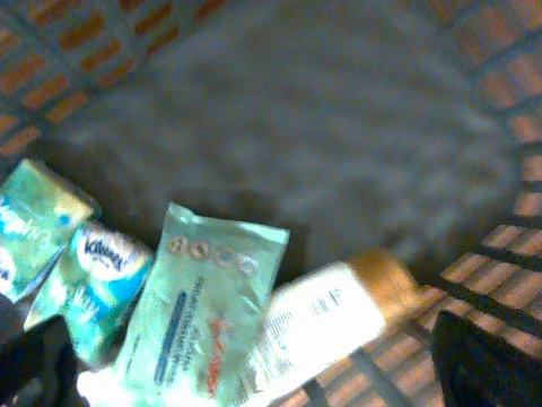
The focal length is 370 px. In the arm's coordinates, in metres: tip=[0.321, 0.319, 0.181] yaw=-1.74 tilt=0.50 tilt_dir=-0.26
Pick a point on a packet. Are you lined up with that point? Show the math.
Packet: pixel (6, 244)
Spot straight below the gripper: (242, 267)
Offset right in the image ≈ -0.141 m
Offset up in the image ≈ 0.012 m
Image right, in the arm's axes = (cos(yaw), sin(yaw)) = (cos(-1.74), sin(-1.74)) = (-0.168, -0.986)
Image up, in the arm's axes = (-sin(yaw), cos(yaw)) = (0.986, -0.168)
Move = offset right × image right + offset up × image up = -0.141 × (-0.168, -0.986) + 0.012 × (0.986, -0.168) = (0.036, 0.137) m
Goal = tip + move = (0.321, 0.319) + (0.036, 0.137) = (0.357, 0.456) m
Distance to move = √(0.036² + 0.137²) = 0.142 m
Lined up (within 0.02 m)? 0.142 ≥ 0.02, so no
